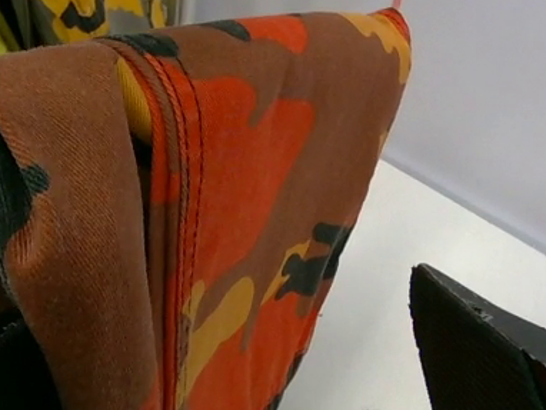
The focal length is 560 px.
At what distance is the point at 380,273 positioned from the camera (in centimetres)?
49.3

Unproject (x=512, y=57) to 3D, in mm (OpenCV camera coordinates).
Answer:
(212, -130, 494)

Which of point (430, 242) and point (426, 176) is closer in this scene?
point (430, 242)

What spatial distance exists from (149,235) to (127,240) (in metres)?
0.02

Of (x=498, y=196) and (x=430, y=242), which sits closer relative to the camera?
(x=430, y=242)

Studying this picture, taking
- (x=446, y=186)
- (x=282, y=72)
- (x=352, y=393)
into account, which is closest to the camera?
(x=282, y=72)

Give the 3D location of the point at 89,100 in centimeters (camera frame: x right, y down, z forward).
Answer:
(-3.0, -1.7, 9.2)

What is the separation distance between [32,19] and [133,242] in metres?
0.32

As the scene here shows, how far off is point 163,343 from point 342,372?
0.32 m

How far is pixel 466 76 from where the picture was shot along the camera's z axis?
0.53 metres

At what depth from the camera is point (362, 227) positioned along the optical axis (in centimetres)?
52.4

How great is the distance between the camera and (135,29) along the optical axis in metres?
0.40

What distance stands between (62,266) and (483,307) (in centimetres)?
8.1

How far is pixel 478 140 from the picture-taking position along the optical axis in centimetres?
55.7

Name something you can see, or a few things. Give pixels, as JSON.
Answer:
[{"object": "trousers", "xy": [227, 229]}]

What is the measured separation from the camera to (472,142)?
562 millimetres

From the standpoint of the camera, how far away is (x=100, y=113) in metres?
0.09

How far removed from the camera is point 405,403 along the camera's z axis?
1.356ft
